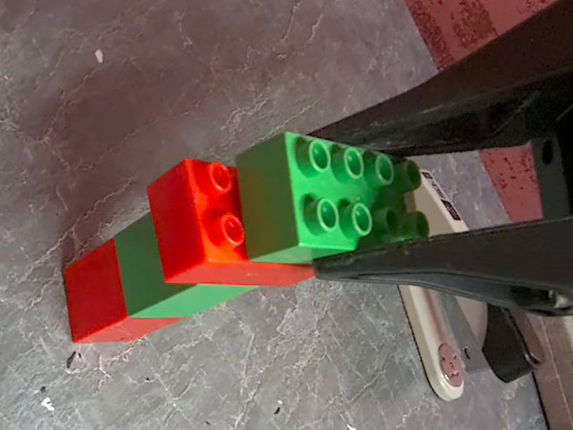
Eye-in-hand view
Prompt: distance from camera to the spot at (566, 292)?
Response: 7.2 in

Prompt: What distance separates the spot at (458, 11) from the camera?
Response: 28.8 in

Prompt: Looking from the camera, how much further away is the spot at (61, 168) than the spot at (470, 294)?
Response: 1.7 in

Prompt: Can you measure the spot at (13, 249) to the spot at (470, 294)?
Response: 6.5 in

